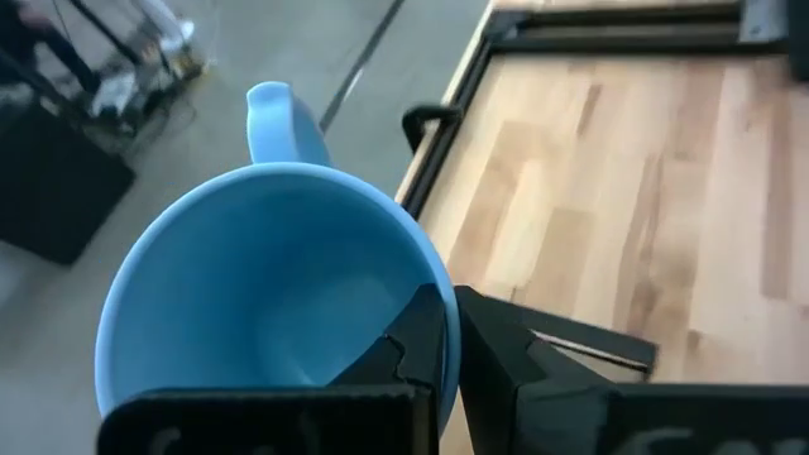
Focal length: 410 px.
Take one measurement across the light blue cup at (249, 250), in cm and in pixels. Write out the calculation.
Physical size ≈ 7.3 cm
Edge pixels: (134, 245), (439, 259)
Size in pixels = √((439 - 134)² + (259 - 245)²) = 305 px
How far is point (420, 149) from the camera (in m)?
0.53
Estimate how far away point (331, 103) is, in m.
2.17
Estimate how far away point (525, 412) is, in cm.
5.4
